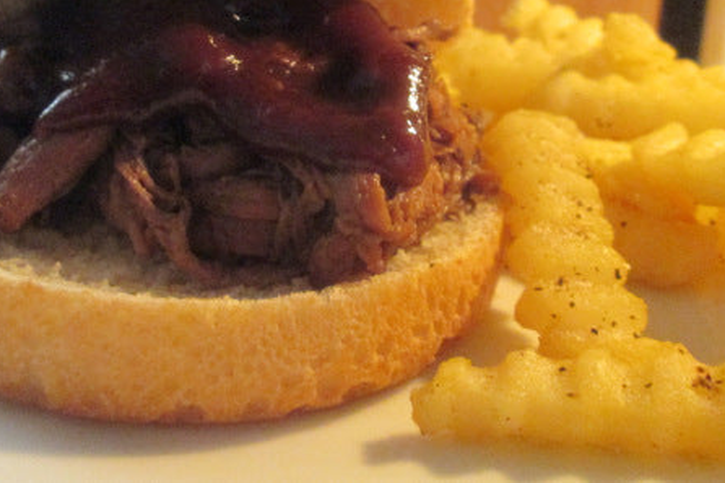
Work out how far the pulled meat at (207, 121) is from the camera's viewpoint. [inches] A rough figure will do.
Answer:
I'd estimate 9 in.
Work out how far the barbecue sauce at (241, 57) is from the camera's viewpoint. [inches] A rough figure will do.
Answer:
I'd estimate 9 in.
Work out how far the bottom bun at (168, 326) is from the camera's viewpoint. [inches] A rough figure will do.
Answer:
I'd estimate 8 in.
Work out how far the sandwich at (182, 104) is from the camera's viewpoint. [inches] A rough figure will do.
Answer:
I'd estimate 9 in.
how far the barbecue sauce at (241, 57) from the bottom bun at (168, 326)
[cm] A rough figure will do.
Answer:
They're about 5 cm apart.
